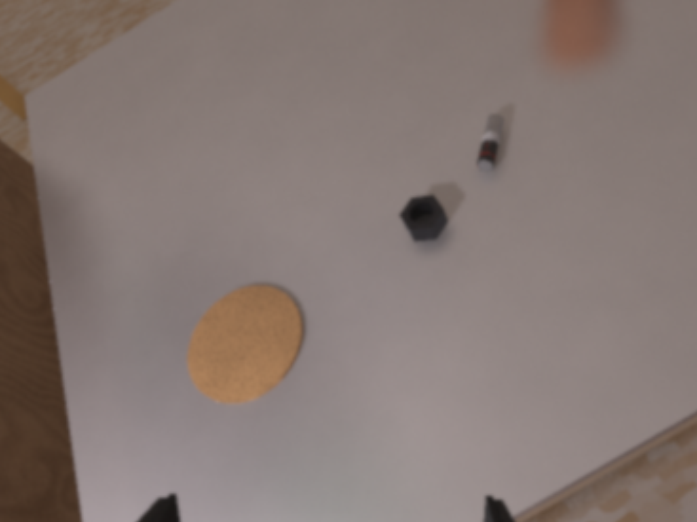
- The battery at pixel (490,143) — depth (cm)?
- Around 44.8 cm
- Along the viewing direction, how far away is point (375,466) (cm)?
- Around 35.5 cm
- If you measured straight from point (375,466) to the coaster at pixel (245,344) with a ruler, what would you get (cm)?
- Around 15.2 cm
